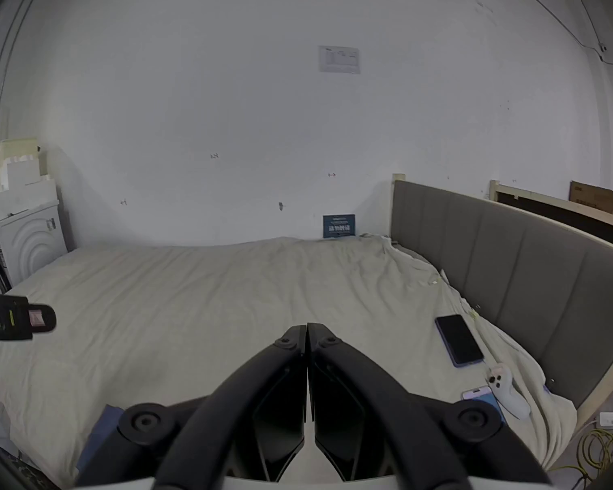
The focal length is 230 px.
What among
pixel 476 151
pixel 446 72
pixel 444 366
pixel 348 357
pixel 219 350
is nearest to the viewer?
pixel 348 357

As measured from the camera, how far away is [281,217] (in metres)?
1.208

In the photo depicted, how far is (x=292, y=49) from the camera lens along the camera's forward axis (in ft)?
2.937

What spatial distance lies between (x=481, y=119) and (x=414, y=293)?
1330 millimetres

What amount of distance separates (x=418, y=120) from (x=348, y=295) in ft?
3.474

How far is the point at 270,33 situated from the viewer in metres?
0.848

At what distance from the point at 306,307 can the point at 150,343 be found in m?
0.434

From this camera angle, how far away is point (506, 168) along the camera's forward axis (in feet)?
3.898

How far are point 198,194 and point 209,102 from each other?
0.493 metres

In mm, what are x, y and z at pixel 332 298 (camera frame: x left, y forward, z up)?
(-75, 667, -159)

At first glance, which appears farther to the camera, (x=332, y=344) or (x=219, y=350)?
(x=219, y=350)

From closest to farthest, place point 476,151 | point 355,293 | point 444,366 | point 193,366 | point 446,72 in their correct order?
point 444,366, point 193,366, point 355,293, point 446,72, point 476,151

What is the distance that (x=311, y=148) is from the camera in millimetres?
1099

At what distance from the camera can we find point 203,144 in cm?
104.1

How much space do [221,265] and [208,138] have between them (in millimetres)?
661

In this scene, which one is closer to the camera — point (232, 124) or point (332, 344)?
point (332, 344)

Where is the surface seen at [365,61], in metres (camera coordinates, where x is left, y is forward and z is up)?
(-0.316, 0.939, 0.976)

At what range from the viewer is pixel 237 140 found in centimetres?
105.4

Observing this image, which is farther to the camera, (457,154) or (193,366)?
(457,154)

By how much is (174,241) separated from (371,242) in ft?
3.557

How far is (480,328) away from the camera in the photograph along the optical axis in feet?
1.444

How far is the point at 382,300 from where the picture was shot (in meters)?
0.634

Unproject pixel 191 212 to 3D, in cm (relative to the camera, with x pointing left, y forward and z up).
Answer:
(63.0, 115.8, 17.0)
